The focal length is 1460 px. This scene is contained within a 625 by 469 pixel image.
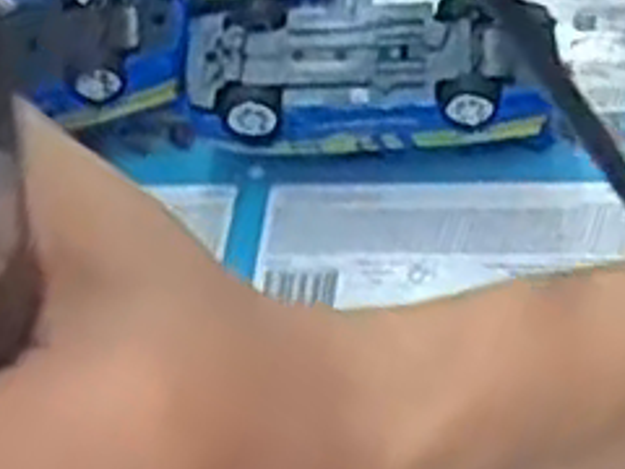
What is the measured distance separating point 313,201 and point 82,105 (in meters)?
0.089

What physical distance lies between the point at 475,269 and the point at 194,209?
0.108 meters

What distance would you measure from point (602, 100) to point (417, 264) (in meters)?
0.102

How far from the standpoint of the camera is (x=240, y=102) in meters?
0.504

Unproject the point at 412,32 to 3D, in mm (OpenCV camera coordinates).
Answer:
(36, -72, 518)

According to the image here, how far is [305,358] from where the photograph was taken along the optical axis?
8.43 inches

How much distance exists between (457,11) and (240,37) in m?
0.078

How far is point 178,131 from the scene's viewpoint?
0.552 meters

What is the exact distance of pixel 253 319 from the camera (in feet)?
0.689

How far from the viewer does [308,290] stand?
506 millimetres

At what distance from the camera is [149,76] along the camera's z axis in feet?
1.742

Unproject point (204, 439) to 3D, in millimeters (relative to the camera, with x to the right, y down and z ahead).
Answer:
(-12, 24, 173)

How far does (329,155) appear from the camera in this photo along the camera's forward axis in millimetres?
523

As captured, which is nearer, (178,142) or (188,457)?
(188,457)

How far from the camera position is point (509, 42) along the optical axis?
507 millimetres

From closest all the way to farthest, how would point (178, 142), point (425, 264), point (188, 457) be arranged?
point (188, 457), point (425, 264), point (178, 142)

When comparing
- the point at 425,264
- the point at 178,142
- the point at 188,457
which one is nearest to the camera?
the point at 188,457

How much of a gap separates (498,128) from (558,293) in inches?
9.55

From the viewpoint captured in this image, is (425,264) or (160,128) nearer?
(425,264)

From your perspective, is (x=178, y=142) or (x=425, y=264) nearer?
(x=425, y=264)

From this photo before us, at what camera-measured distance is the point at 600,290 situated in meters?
0.265

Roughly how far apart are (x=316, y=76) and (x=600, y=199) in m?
0.108

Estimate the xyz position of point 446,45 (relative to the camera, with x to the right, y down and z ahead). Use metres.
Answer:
(0.047, -0.067, 0.513)
